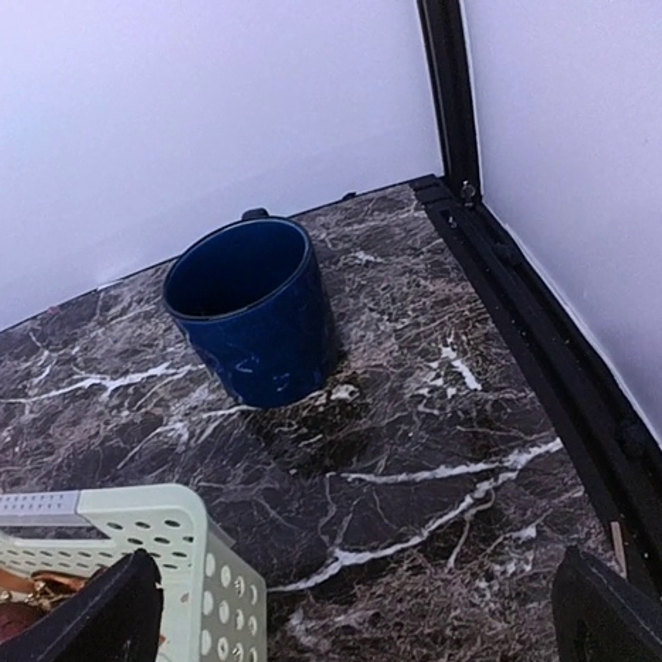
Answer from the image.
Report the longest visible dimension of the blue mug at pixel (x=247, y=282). About 11.6 cm.
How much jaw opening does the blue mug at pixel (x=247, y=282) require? About 7.7 cm.
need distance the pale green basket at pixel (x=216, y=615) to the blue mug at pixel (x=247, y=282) About 21.2 cm.
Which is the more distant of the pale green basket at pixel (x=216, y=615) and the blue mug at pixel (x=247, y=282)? The blue mug.
